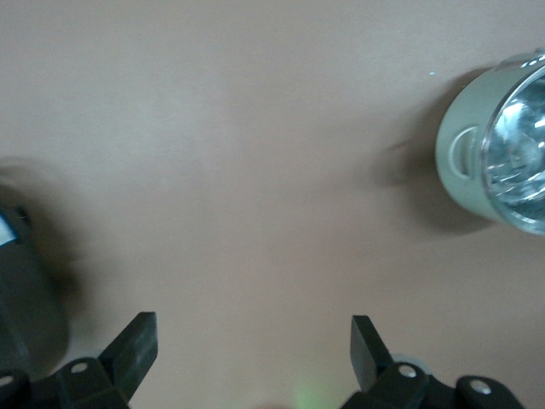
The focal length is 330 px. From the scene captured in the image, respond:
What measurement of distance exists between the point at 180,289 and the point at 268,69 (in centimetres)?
41.3

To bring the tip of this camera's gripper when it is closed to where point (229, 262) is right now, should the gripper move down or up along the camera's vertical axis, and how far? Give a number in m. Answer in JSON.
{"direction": "down", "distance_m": 0.035}

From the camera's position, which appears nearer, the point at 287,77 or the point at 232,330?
the point at 287,77

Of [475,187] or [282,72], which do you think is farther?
[282,72]

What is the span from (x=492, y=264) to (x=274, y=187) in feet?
1.437

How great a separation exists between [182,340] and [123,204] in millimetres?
283

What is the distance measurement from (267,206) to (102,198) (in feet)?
0.928

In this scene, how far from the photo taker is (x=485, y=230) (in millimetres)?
599

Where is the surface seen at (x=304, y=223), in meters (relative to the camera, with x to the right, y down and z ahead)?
(0.052, 0.027, 0.584)

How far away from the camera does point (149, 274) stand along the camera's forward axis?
59.9 cm

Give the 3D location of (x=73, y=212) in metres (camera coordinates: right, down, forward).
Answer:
(-0.348, 0.008, 0.566)

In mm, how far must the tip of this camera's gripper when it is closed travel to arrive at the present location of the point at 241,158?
416

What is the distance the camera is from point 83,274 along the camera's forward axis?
59.5 cm

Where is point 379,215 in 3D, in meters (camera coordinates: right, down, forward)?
(0.185, 0.012, 0.585)

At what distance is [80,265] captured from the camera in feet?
1.936

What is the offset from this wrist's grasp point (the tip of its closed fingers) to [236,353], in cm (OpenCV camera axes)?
(-6.6, 22.3, 48.3)

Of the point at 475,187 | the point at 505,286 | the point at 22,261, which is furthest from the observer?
the point at 505,286

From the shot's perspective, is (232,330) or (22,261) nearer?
(22,261)

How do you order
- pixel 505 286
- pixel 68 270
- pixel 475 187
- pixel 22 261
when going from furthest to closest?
1. pixel 505 286
2. pixel 68 270
3. pixel 22 261
4. pixel 475 187

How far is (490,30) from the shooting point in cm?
51.6

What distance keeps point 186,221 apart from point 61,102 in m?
0.271

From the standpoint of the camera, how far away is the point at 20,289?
48.2cm

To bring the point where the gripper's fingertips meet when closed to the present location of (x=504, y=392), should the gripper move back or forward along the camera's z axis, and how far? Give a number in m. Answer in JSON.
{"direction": "back", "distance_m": 0.069}

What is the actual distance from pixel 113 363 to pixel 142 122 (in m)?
0.487

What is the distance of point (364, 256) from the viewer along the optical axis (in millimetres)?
604

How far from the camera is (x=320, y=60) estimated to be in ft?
1.699

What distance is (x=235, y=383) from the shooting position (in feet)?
2.184
